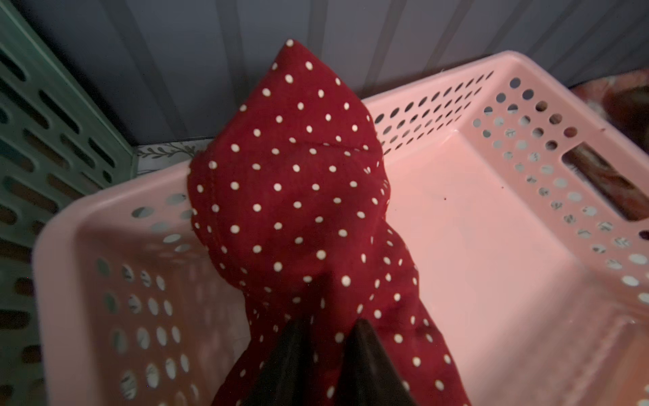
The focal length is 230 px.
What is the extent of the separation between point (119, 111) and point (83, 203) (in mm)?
106

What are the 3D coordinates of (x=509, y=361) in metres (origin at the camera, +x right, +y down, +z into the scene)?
(0.139, 0.111, 0.169)

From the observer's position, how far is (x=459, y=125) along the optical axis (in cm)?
24.6

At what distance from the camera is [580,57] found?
0.252 metres

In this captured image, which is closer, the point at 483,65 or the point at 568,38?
the point at 483,65

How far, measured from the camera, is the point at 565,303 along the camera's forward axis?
19.6 cm

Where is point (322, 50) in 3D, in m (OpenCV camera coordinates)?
(-0.001, -0.105, 0.169)

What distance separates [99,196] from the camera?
98 mm

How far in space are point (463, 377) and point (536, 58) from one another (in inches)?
11.54

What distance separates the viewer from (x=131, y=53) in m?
0.140

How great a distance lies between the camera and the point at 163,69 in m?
0.151

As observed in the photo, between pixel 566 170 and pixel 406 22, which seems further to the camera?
pixel 566 170

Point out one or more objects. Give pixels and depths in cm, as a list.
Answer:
- polka-dot skirt (298,197): 9.2 cm

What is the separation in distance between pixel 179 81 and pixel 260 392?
0.184 meters

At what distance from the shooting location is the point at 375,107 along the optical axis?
0.149 m

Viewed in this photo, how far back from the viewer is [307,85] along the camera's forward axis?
0.332 feet

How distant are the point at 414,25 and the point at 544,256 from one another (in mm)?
223
